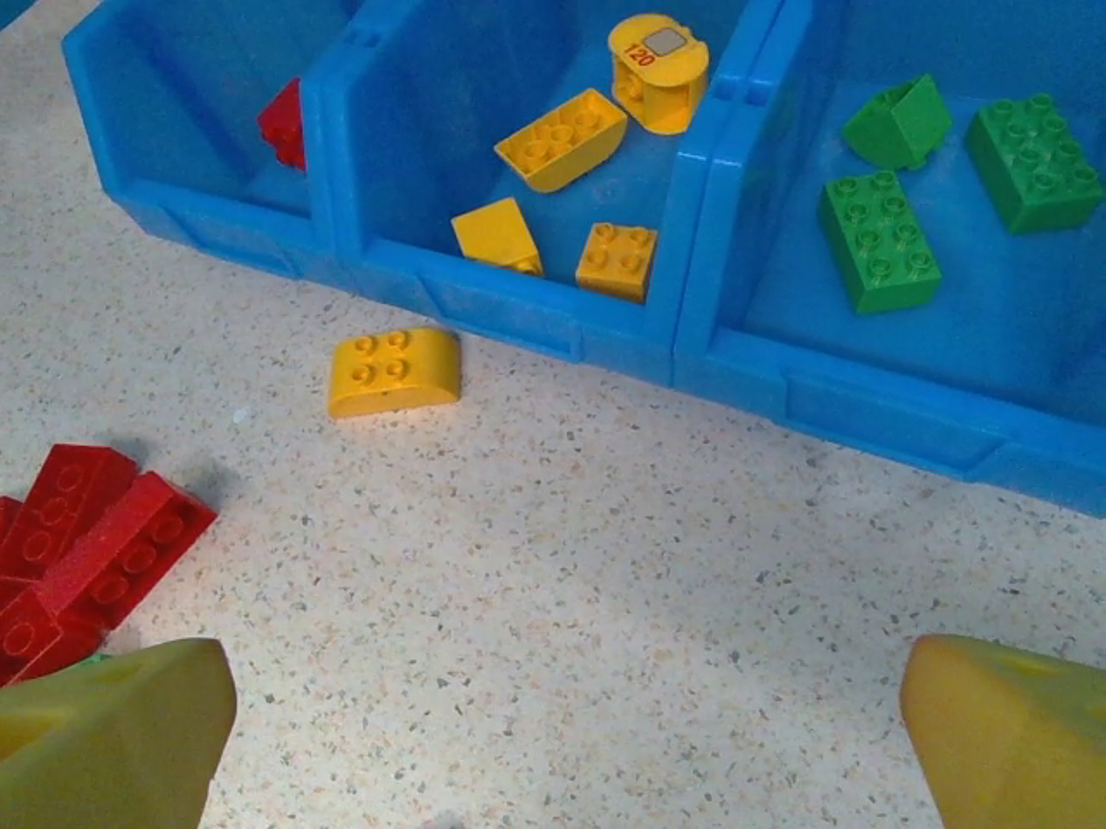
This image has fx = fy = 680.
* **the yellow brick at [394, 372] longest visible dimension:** 2.4 in
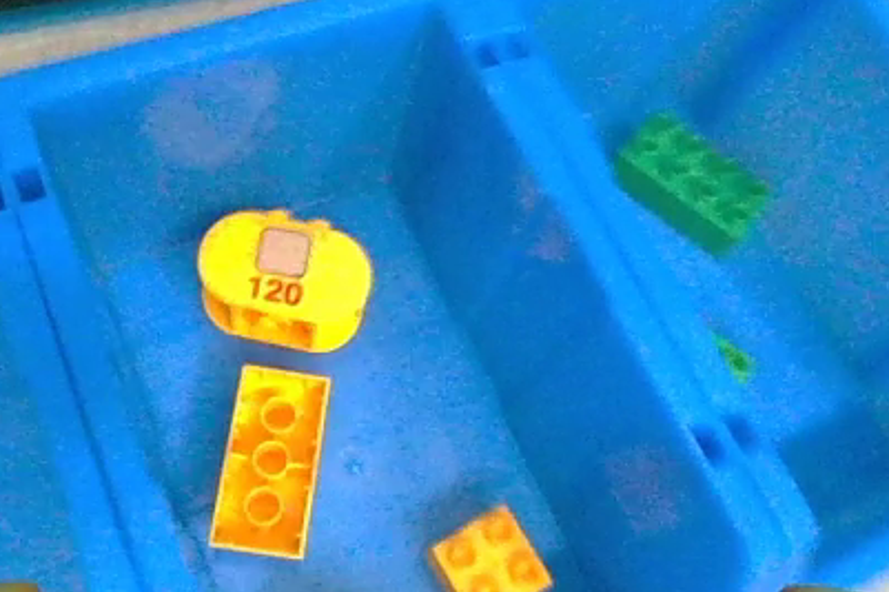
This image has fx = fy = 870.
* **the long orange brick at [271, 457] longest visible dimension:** 2.5 in
